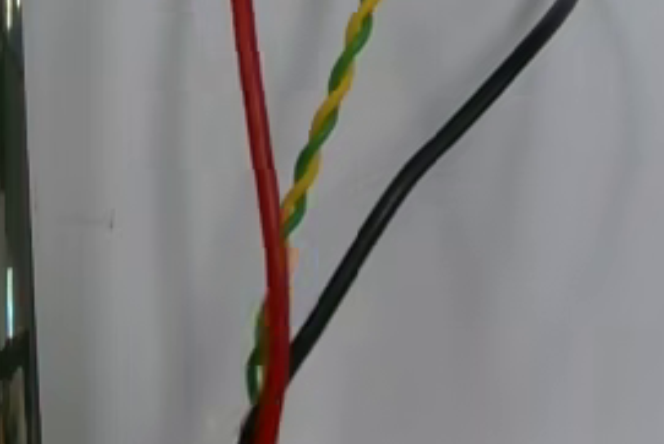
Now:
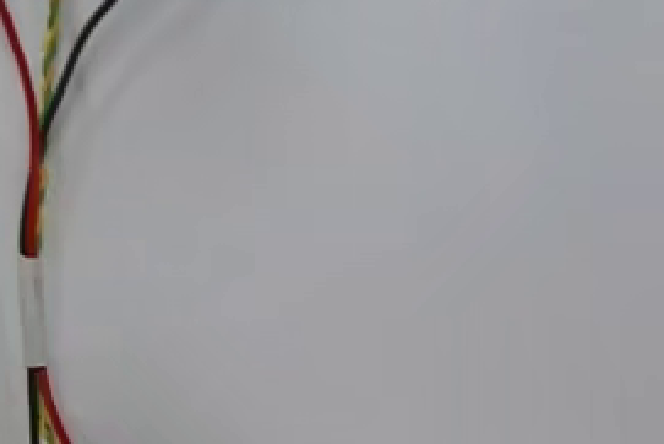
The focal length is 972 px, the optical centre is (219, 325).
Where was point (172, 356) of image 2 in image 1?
out of view
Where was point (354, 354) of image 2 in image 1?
out of view
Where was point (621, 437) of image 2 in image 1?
out of view
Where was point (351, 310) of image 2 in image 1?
out of view
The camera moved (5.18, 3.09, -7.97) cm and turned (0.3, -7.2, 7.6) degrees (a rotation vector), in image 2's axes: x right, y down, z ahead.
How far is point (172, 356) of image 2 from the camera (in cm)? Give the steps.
Match in image 1: out of view, so can't triangulate
Depth ≈ 20.7 cm
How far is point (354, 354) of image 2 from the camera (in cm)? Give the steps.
Match in image 1: out of view, so can't triangulate
Depth ≈ 20.1 cm
